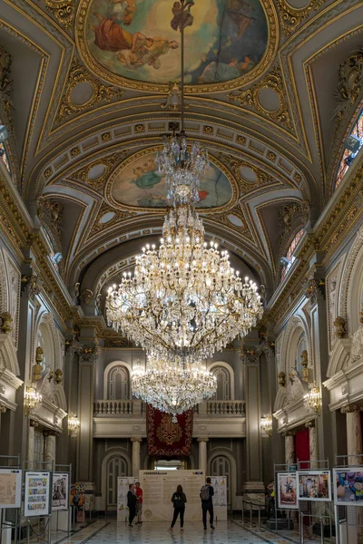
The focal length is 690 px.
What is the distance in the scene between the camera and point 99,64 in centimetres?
1495

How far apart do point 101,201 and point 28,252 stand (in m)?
4.93

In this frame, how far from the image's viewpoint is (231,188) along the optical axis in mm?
20938

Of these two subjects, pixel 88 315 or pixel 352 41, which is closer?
pixel 352 41

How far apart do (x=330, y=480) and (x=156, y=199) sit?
11.8m

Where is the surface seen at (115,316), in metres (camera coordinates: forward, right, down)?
(15.10, -1.44, 0.98)

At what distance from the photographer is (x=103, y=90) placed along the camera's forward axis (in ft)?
52.0

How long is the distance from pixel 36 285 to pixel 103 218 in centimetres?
584

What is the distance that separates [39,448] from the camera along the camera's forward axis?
65.8ft

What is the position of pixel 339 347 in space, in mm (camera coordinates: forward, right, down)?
(15008, 3440, 1646)

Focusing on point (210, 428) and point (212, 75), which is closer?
point (212, 75)

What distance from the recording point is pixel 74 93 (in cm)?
1573

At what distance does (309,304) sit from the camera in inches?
707

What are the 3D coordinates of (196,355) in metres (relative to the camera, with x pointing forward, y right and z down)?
(15.91, 0.34, 1.93)

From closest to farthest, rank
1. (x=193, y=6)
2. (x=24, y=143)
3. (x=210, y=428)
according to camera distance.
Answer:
(x=193, y=6) < (x=24, y=143) < (x=210, y=428)

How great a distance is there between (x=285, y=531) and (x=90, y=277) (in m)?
11.8

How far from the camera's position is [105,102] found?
1623 centimetres

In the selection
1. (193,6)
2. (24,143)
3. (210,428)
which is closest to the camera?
(193,6)

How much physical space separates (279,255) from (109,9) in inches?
455

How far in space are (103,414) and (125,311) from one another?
36.1ft

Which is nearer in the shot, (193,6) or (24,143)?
(193,6)

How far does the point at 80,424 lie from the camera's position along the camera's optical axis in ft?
79.9

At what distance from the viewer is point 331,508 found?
15.0 metres
